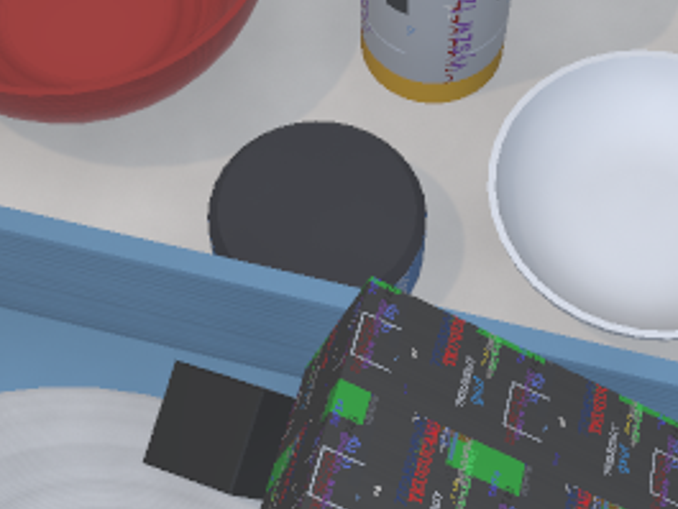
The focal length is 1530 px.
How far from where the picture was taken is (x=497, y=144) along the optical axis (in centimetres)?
61.1

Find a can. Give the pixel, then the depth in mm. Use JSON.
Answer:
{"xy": [321, 205], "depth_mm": 595}

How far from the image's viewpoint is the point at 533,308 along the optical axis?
0.613 metres

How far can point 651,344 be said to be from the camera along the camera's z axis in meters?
0.605

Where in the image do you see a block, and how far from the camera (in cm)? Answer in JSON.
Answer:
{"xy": [218, 430], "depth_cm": 51.8}

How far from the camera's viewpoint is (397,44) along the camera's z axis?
0.629 meters

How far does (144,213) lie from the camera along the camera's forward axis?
24.97 inches

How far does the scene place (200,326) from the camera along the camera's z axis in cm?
57.6

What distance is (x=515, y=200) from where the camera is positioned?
61.8cm
